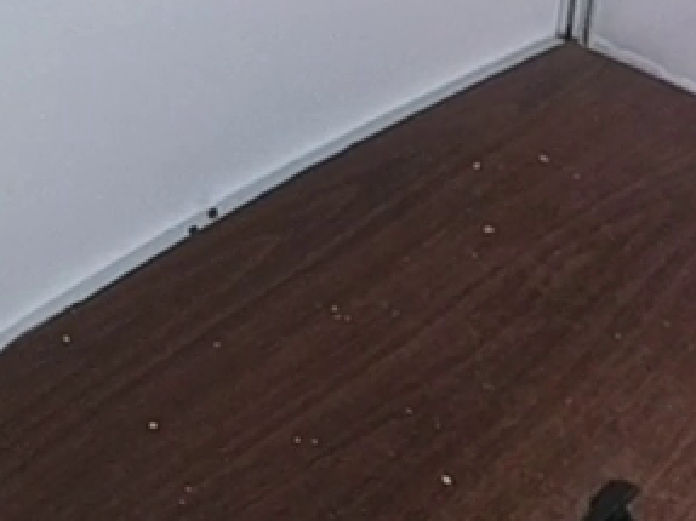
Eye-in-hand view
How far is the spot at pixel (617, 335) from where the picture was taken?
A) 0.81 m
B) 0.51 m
B
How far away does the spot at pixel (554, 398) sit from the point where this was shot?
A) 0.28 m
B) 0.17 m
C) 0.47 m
C
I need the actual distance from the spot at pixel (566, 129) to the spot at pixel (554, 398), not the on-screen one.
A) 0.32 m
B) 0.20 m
A
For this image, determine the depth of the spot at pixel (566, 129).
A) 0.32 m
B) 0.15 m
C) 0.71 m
C
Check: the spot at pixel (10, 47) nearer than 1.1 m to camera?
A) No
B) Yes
B
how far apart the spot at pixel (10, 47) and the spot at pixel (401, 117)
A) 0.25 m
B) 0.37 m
B
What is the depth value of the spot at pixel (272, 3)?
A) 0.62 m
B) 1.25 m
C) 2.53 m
A
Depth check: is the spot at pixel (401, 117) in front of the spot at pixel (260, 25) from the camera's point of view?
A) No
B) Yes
A
